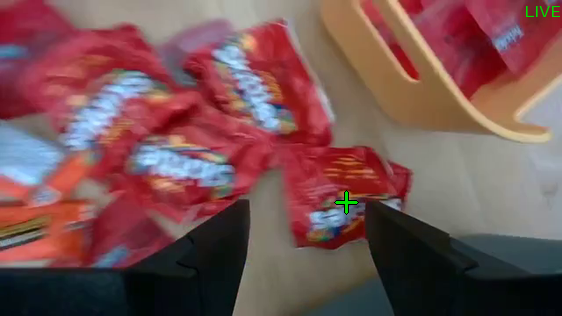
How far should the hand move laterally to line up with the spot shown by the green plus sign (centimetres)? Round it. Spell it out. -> three centimetres to the right
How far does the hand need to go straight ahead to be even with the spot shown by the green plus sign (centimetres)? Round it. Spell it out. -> five centimetres
